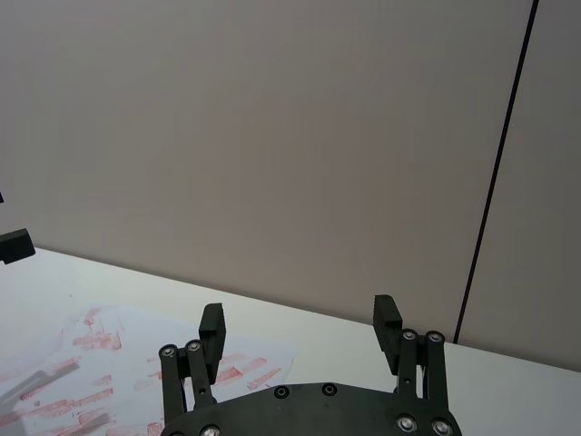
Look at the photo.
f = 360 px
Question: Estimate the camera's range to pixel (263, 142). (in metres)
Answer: 0.414m

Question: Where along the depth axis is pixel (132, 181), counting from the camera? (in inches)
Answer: 20.1in

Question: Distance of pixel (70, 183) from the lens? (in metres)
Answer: 0.557m

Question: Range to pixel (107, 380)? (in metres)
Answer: 0.376m

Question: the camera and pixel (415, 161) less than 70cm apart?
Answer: yes

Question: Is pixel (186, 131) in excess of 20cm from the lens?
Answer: yes

